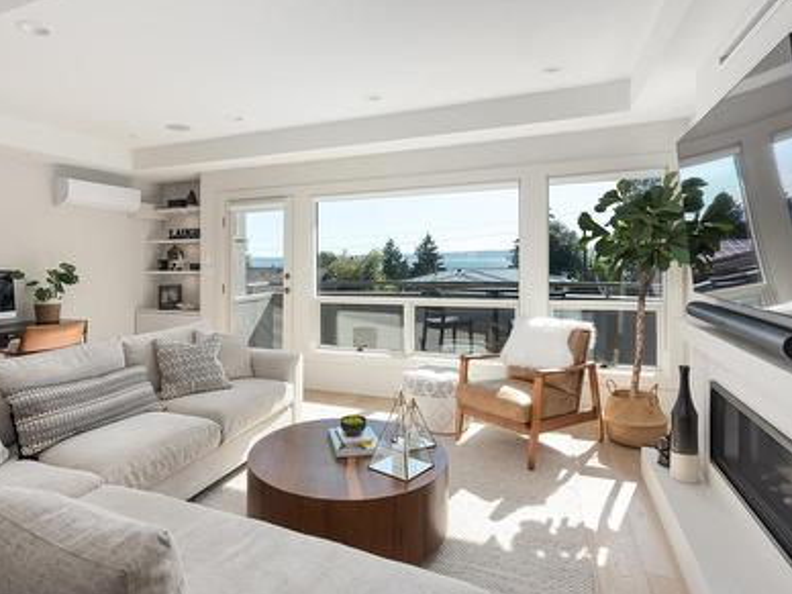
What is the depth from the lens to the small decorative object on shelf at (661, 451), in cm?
264.8
